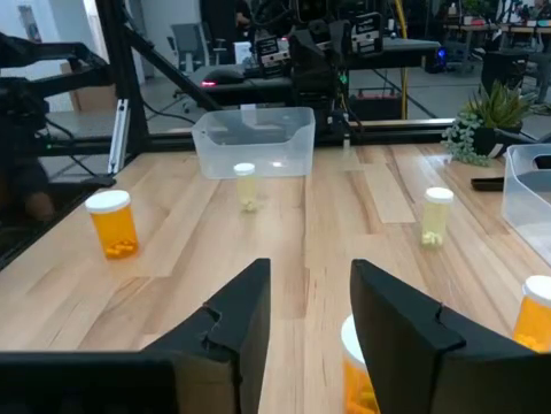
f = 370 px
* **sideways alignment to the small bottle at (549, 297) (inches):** right 6.3
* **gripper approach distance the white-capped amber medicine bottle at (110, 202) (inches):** 10.7
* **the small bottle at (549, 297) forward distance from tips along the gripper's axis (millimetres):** 106
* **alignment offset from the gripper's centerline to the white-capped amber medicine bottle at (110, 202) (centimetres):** left 19.0 / down 7.5
